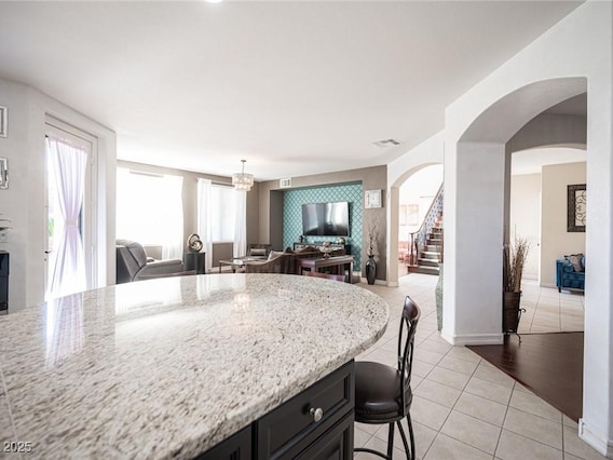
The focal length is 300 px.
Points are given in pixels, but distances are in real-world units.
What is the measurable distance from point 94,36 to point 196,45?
27.3 inches

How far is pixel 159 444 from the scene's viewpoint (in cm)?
52

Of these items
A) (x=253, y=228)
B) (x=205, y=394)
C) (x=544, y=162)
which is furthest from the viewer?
(x=253, y=228)

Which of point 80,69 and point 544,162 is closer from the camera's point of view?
point 80,69

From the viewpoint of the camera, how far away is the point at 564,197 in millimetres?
5775

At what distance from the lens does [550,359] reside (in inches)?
110

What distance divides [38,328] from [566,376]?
3560mm

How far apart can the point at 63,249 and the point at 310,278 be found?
3337mm

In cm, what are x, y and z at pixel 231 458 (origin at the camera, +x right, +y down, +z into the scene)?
(-16, 49, 65)

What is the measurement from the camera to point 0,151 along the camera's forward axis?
2846mm

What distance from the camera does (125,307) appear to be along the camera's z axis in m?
1.36

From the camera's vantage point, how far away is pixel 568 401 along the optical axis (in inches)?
83.0

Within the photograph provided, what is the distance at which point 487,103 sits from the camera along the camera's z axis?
2581 millimetres

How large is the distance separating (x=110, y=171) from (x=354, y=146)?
3714mm

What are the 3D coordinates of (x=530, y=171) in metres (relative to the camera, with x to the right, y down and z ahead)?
(5.14, -1.35, 6.67)

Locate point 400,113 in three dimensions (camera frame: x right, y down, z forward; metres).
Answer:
(1.13, -1.39, 3.54)

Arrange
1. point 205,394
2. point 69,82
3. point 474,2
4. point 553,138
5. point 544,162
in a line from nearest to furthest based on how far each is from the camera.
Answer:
point 205,394 → point 474,2 → point 69,82 → point 553,138 → point 544,162

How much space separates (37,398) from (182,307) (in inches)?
28.2

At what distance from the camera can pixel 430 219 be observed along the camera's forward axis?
350 inches

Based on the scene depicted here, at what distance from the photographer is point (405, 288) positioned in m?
6.14

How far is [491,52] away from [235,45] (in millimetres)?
1949

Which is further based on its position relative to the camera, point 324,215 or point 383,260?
point 324,215

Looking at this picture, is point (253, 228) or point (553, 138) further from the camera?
point (253, 228)
